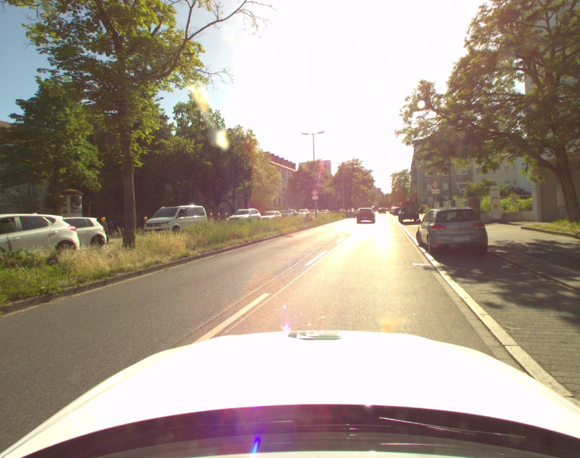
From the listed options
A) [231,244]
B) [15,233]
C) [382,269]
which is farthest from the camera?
[231,244]

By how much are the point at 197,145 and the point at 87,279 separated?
1380 inches

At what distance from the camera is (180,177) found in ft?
124

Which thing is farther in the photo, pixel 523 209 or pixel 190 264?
pixel 523 209

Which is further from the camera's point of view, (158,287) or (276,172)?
(276,172)

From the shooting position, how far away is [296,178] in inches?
3040

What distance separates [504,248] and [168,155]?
3460 centimetres

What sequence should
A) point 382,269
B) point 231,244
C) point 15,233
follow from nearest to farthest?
point 382,269 → point 15,233 → point 231,244

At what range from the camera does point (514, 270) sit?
7128mm

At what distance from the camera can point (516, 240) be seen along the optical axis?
38.2ft

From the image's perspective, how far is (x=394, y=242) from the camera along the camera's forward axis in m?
14.2

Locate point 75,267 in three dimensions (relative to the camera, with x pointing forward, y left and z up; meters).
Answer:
(7.35, 4.57, -0.78)

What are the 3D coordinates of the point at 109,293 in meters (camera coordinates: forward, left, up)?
(6.59, 3.45, -1.21)

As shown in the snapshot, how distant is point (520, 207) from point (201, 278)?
79.1ft

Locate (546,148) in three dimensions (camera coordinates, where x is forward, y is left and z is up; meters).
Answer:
(15.75, -13.34, 4.11)

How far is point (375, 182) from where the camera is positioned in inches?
2622

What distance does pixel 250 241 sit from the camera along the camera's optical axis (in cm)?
1478

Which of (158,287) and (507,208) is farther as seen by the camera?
(507,208)

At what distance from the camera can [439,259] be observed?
9.27 meters

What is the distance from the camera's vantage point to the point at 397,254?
10718 mm

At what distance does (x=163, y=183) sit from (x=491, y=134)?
34.1 meters

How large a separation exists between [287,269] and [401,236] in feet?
36.0

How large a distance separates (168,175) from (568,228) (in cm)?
3574
